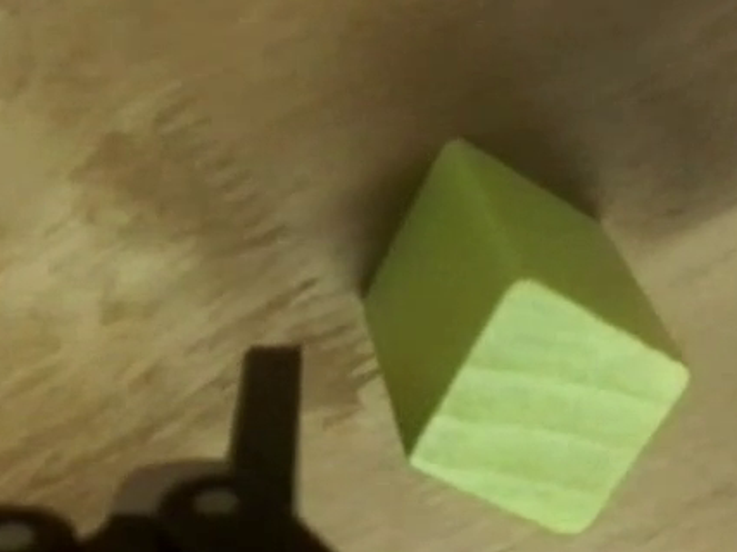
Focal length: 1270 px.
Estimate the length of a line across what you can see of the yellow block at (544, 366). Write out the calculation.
Actual size ≈ 4.3 cm
Endpoints: (379, 266), (653, 433)
Apparent size = √((653 - 379)² + (433 - 266)²) = 321 px
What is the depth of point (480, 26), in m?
0.16
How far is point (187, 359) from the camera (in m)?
0.18
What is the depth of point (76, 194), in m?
0.17
